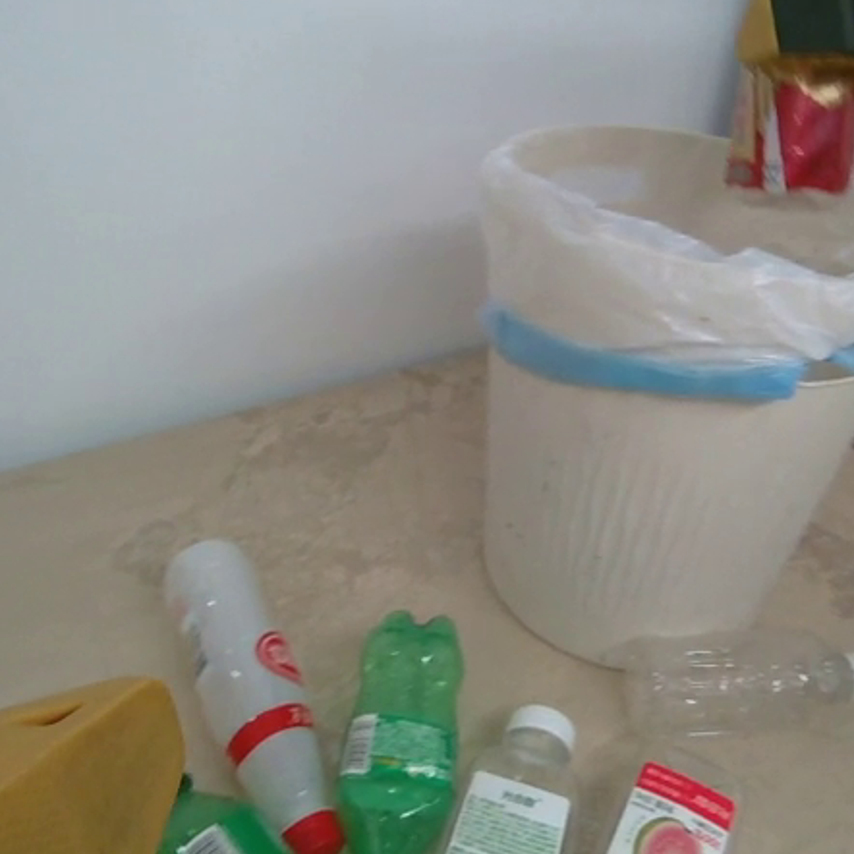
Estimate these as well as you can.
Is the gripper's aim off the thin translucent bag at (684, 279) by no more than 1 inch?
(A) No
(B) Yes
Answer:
A
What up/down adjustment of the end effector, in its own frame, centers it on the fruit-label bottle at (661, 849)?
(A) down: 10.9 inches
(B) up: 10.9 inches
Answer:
A
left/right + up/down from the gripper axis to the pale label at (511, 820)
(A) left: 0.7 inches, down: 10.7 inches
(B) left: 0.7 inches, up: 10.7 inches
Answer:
A
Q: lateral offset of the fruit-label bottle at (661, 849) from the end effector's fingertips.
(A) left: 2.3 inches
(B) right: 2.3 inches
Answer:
B
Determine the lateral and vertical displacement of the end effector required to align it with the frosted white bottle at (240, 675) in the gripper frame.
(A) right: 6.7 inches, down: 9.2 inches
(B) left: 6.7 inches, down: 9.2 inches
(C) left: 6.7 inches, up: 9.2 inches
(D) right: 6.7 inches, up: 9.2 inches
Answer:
B
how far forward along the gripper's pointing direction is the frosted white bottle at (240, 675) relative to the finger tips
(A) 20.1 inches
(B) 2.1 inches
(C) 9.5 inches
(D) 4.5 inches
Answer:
C
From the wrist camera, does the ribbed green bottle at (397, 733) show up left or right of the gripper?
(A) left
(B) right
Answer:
A
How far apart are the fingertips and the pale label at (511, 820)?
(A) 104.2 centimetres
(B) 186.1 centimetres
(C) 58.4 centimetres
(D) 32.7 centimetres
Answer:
D
